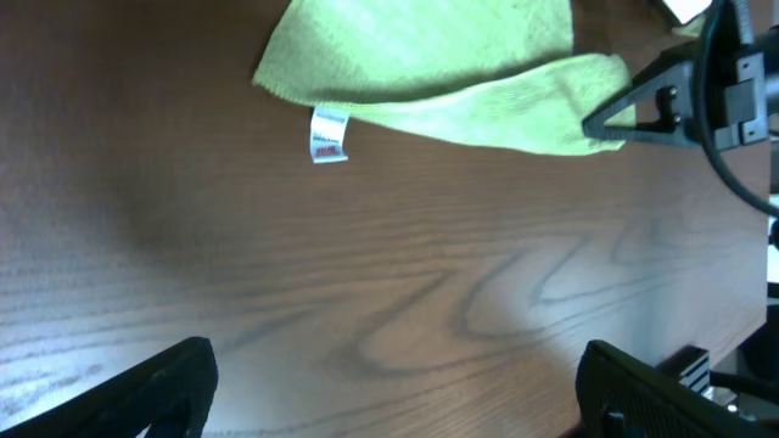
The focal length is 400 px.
From the image, the width of the small white tag located at (331, 119) is estimated at 2.1 cm.
Seen from the camera, the small white tag located at (331, 119) lies at a depth of 24.4 cm.
Measured end to end, the small white tag located at (331, 119) is approximately 3.2 cm.
The segment joining the small white tag located at (331, 119) and the green cloth located at (440, 68) has a length of 9.7 cm.
